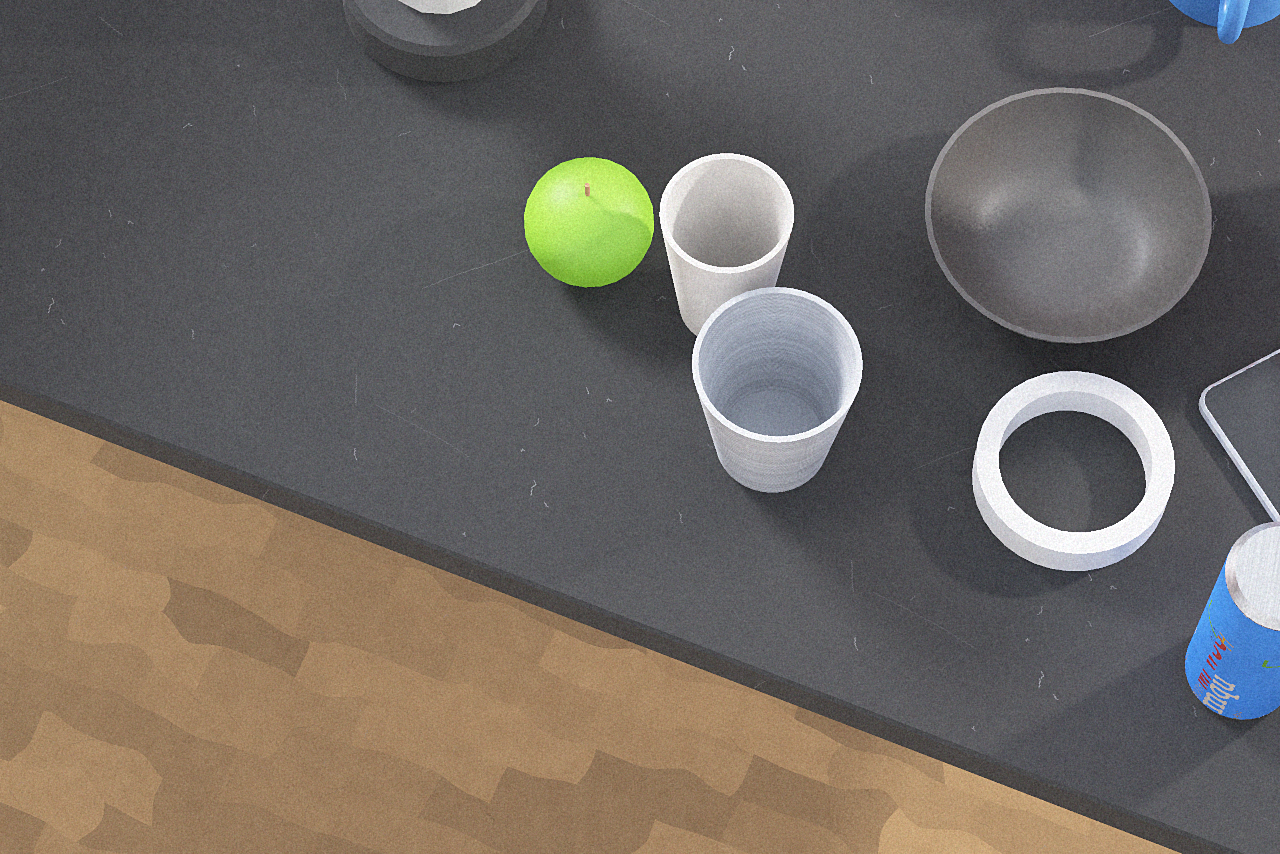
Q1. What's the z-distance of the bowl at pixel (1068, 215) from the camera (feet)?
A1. 5.5

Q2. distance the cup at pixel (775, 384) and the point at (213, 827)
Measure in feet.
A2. 2.8

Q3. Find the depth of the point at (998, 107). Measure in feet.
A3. 5.5

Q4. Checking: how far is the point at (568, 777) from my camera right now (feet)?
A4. 7.8

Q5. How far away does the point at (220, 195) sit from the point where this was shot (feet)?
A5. 5.6

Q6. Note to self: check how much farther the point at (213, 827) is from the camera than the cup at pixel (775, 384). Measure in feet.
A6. 2.3

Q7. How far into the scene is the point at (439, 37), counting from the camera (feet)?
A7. 5.6

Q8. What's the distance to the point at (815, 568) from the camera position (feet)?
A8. 5.3

